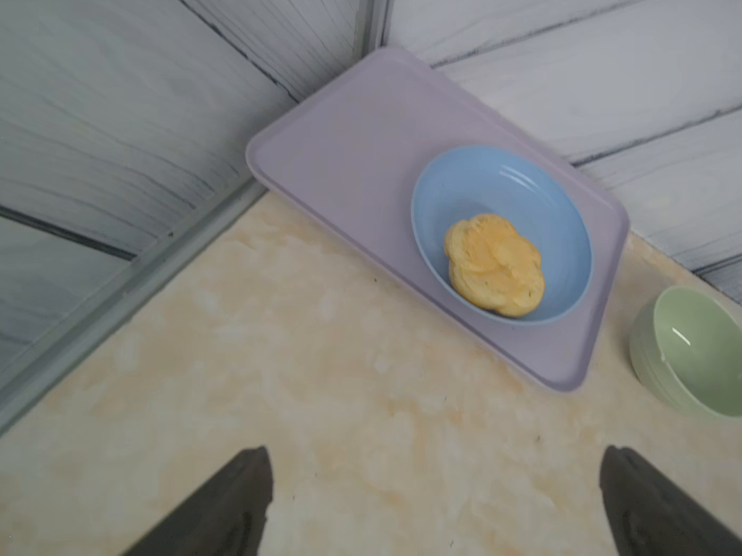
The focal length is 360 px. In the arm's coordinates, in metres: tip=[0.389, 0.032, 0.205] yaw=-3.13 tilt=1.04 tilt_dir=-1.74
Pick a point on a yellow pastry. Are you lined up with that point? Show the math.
Yellow pastry: pixel (496, 277)
Where the gripper would land if lowered vertically: (343, 474)
Offset right in the image ~ 0.110 m
Offset up in the image ~ 0.137 m
Image right, in the arm's axes = (cos(yaw), sin(yaw)) = (cos(-3.13), sin(-3.13)) = (-1.000, -0.012)
Image up, in the arm's axes = (-sin(yaw), cos(yaw)) = (0.012, -1.000)
Move = offset right * image right + offset up * image up = 0.110 * (-1.000, -0.012) + 0.137 * (0.012, -1.000) = (-0.108, -0.138) m
Target = tip + move = (0.389, 0.032) + (-0.108, -0.138) = (0.281, -0.106) m
Length of the move = sqrt((-0.108)**2 + (-0.138)**2) = 0.175 m
Lined up (within 0.02 m)? 0.175 >= 0.02, so no
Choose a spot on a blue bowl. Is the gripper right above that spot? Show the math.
Blue bowl: pixel (475, 179)
Where the gripper would land if lowered vertically: (343, 474)
Offset right in the image ~ 0.113 m
Offset up in the image ~ 0.266 m
Image right, in the arm's axes = (cos(yaw), sin(yaw)) = (cos(-3.13), sin(-3.13)) = (-1.000, -0.012)
Image up, in the arm's axes = (-sin(yaw), cos(yaw)) = (0.012, -1.000)
Move = offset right * image right + offset up * image up = 0.113 * (-1.000, -0.012) + 0.266 * (0.012, -1.000) = (-0.110, -0.267) m
Target = tip + move = (0.389, 0.032) + (-0.110, -0.267) = (0.279, -0.235) m
Length of the move = sqrt((-0.110)**2 + (-0.267)**2) = 0.289 m
Lined up (within 0.02 m)? 0.289 >= 0.02, so no
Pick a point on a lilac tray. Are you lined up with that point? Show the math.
Lilac tray: pixel (344, 155)
Where the gripper would land if lowered vertically: (343, 474)
Offset right in the image ~ -0.030 m
Offset up in the image ~ 0.264 m
Image right, in the arm's axes = (cos(yaw), sin(yaw)) = (cos(-3.13), sin(-3.13)) = (-1.000, -0.012)
Image up, in the arm's axes = (-sin(yaw), cos(yaw)) = (0.012, -1.000)
Move = offset right * image right + offset up * image up = -0.030 * (-1.000, -0.012) + 0.264 * (0.012, -1.000) = (0.033, -0.264) m
Target = tip + move = (0.389, 0.032) + (0.033, -0.264) = (0.422, -0.232) m
Length of the move = sqrt(0.033**2 + (-0.264)**2) = 0.266 m
Lined up (within 0.02 m)? 0.266 >= 0.02, so no
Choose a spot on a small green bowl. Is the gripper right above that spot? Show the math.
Small green bowl: pixel (692, 354)
Where the gripper would land if lowered vertically: (343, 474)
Offset right in the image ~ 0.328 m
Offset up in the image ~ 0.098 m
Image right, in the arm's axes = (cos(yaw), sin(yaw)) = (cos(-3.13), sin(-3.13)) = (-1.000, -0.012)
Image up, in the arm's axes = (-sin(yaw), cos(yaw)) = (0.012, -1.000)
Move = offset right * image right + offset up * image up = 0.328 * (-1.000, -0.012) + 0.098 * (0.012, -1.000) = (-0.327, -0.102) m
Target = tip + move = (0.389, 0.032) + (-0.327, -0.102) = (0.062, -0.070) m
Length of the move = sqrt((-0.327)**2 + (-0.102)**2) = 0.343 m
Lined up (within 0.02 m)? 0.343 >= 0.02, so no
